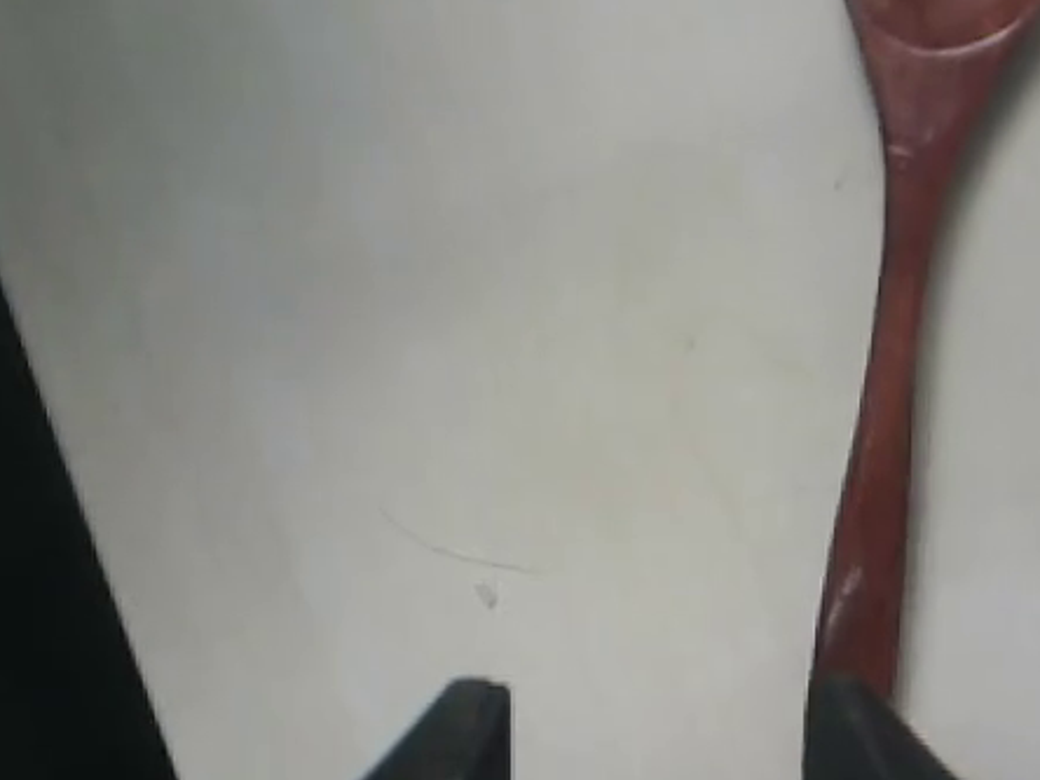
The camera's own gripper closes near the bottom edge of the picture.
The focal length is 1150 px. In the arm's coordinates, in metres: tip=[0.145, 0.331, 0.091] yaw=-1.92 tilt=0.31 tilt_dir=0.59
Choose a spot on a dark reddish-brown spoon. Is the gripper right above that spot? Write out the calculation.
Dark reddish-brown spoon: pixel (942, 8)
Going straight down, the gripper lands at: (790, 538)
Offset right in the image ≈ 0.022 m
Offset up in the image ≈ 0.091 m
Image right, in the arm's axes = (cos(yaw), sin(yaw)) = (cos(-1.92), sin(-1.92)) = (-0.342, -0.940)
Image up, in the arm's axes = (-sin(yaw), cos(yaw)) = (0.940, -0.342)
Move = offset right · image right + offset up · image up = 0.022 · (-0.342, -0.940) + 0.091 · (0.940, -0.342) = (0.078, -0.052) m
New position = tip + move = (0.145, 0.331) + (0.078, -0.052) = (0.223, 0.279) m
Distance to move = √(0.078² + (-0.052)²) = 0.094 m
Lined up (within 0.02 m)? 0.094 ≥ 0.02, so no
